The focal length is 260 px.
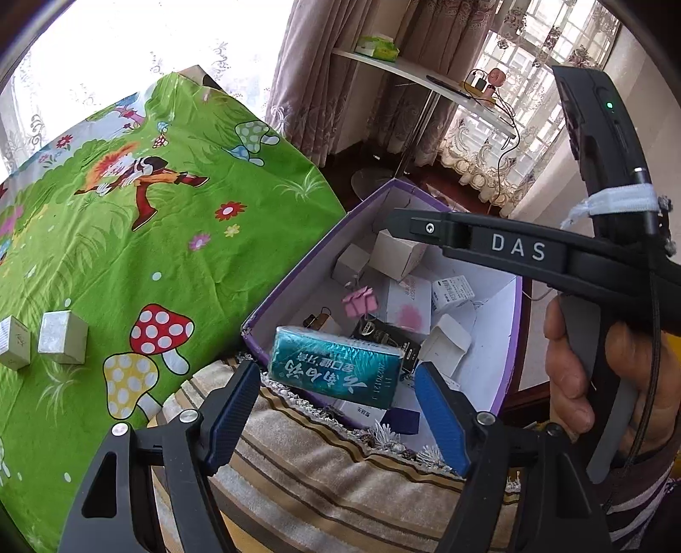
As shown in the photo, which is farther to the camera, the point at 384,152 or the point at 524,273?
the point at 384,152

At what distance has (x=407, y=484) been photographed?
0.107 m

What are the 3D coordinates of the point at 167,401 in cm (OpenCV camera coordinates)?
(-11.8, 7.5, 14.5)

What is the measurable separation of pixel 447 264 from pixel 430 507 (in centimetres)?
37.0

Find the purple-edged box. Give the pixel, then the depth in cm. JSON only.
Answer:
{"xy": [511, 340], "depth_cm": 26.3}

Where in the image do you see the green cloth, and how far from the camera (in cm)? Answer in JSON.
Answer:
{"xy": [169, 255], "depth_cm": 22.2}

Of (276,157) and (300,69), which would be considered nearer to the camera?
(276,157)

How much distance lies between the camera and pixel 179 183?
0.895 feet

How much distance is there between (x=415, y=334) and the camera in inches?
12.81

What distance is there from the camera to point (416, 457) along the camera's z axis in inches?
5.46

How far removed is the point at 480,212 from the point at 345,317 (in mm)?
1482

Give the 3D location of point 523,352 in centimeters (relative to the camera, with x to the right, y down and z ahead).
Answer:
(84.9, 26.3, 94.4)

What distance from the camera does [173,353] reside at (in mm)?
181

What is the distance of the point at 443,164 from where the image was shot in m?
1.435

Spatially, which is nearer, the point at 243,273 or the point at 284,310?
the point at 243,273

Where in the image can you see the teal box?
(336,369)

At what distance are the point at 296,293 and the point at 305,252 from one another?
4.6cm

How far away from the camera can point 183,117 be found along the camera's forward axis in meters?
0.305

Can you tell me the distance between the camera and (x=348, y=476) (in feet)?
0.359

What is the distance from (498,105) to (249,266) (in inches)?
49.58
